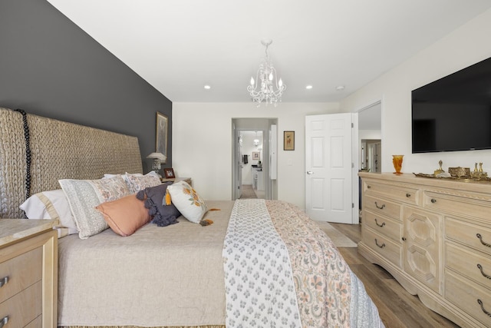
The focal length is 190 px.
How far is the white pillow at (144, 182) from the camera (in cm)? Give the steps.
Opposite edges: (126, 185), (157, 174)
Real span ~ 31.3 cm
Span in the image = sqrt((157 - 126)**2 + (185 - 174)**2) = 33 px
Depth = focal length * real span / span in the image = 190 * 31.3 / 33 = 180.2 cm
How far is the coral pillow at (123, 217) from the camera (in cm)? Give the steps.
Opposite edges: (108, 201), (131, 234)
Real span ~ 27.7 cm
Span in the image = sqrt((131 - 108)**2 + (234 - 201)**2) = 40 px
Depth = focal length * real span / span in the image = 190 * 27.7 / 40 = 131.6 cm
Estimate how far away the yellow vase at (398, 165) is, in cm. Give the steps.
Opposite edges: (397, 154), (397, 174)
Real span ~ 22.1 cm
Span in the image = 174 - 154 = 20 px
Depth = focal length * real span / span in the image = 190 * 22.1 / 20 = 209.9 cm
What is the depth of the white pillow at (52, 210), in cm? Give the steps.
Opposite edges: (46, 191), (62, 237)
Real span ~ 32.0 cm
Span in the image = sqrt((62 - 46)**2 + (237 - 191)**2) = 49 px
Depth = focal length * real span / span in the image = 190 * 32.0 / 49 = 124.1 cm
